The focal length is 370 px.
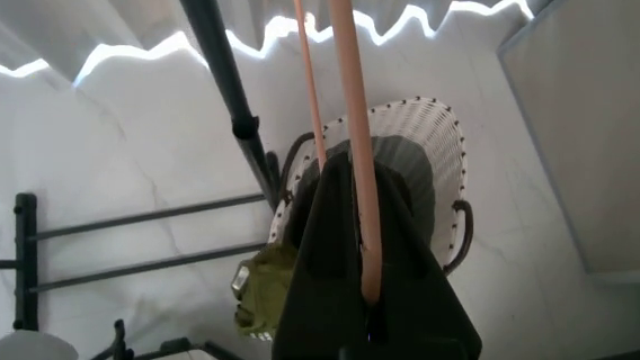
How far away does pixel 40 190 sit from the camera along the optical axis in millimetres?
1065

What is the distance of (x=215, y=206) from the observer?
1.08m

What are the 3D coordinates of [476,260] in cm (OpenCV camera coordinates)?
(46.8, 24.2, 109.2)

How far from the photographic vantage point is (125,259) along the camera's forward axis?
40.91 inches

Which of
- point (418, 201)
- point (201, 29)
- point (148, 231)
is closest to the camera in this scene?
point (201, 29)

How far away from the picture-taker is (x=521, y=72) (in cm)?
119.8

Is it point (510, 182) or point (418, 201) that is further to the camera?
point (510, 182)

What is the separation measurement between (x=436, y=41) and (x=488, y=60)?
7.53 inches

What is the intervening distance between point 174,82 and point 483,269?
1.12m

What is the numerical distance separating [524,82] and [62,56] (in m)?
1.45

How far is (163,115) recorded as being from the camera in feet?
3.73

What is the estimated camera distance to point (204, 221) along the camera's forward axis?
42.33 inches

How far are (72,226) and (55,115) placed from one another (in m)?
0.36

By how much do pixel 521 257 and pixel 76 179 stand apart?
1.36 m

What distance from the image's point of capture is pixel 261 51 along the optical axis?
3.936 feet

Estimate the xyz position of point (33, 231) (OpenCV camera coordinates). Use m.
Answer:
(-0.822, 0.147, 1.033)

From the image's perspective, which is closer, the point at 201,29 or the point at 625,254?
the point at 201,29

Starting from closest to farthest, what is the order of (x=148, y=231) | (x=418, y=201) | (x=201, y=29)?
(x=201, y=29) → (x=418, y=201) → (x=148, y=231)

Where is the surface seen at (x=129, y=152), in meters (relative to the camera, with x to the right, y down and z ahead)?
(-0.583, -0.085, 1.107)

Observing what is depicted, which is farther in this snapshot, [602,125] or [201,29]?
[602,125]

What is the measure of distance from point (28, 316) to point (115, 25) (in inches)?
33.09

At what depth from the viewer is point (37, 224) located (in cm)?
104.4

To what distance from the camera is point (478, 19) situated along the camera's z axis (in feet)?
4.21
